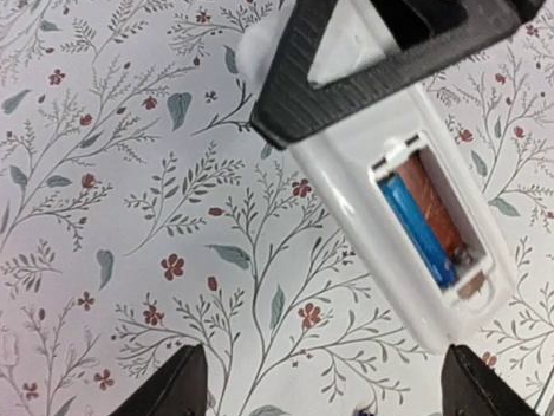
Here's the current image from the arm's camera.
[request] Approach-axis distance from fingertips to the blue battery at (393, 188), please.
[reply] around 47 mm
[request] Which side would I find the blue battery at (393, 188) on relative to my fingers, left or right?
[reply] right
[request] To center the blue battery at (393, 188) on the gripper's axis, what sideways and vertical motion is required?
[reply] 21 mm to the right, 27 mm up
